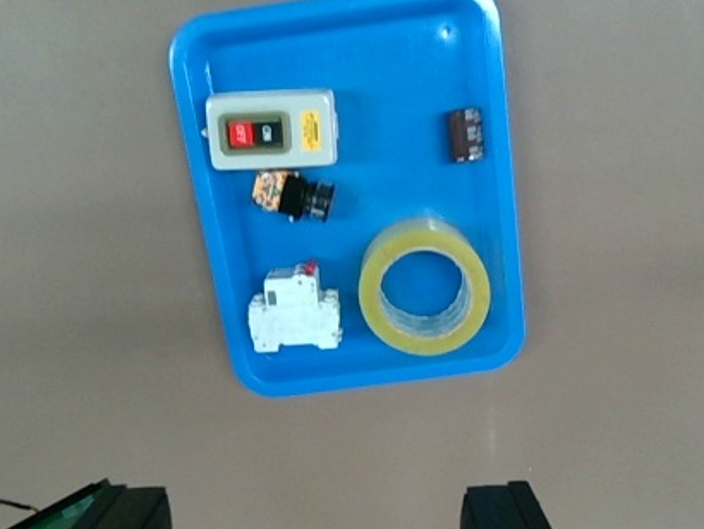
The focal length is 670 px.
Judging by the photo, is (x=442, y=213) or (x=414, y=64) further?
(x=442, y=213)

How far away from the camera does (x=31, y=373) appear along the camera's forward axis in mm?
641

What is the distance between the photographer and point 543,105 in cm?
56.2

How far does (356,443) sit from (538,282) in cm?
23.6

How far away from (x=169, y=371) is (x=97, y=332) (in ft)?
0.25

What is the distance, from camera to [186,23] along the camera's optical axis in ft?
1.74

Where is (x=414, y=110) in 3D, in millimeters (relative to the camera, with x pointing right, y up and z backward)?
(53, 130, -565)

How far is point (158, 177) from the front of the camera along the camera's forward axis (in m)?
0.58

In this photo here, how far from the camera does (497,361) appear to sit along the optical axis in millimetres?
600

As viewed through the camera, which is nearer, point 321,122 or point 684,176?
point 321,122

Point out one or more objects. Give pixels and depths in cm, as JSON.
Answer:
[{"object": "blue tray", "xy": [388, 57], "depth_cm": 55.3}]

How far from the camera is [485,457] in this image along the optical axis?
2.157 ft

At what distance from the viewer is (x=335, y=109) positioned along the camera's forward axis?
1.857 feet

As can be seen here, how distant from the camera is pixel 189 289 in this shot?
2.014 ft

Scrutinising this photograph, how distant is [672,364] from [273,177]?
412mm

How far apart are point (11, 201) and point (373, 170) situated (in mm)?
324

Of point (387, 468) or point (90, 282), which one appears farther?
point (387, 468)

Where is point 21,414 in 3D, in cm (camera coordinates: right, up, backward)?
(-32.5, -14.8, -65.4)
